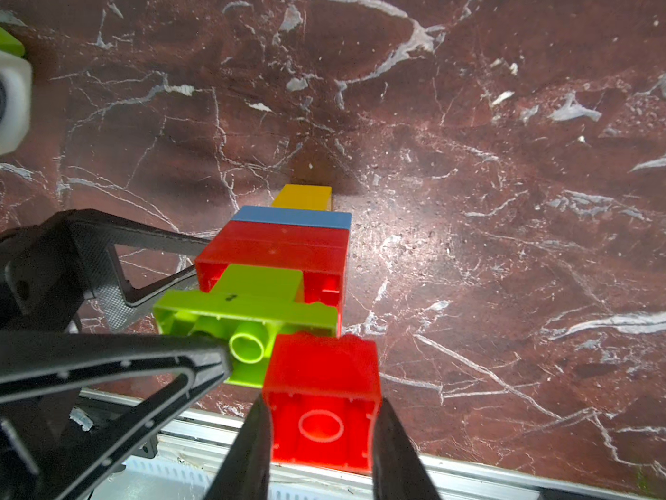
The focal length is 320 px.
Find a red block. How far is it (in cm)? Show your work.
Pixel: (322, 382)
Edges: (262, 392), (379, 407)
Size in the image = sqrt((379 - 262)^2 + (407 - 392)^2) = 118 px
True size: about 3.2 cm
Depth = focal length * true size / size in the image = 320 * 3.2 / 118 = 8.7 cm
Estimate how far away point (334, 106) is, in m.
0.198
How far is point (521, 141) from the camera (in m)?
0.189
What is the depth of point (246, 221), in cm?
16.6
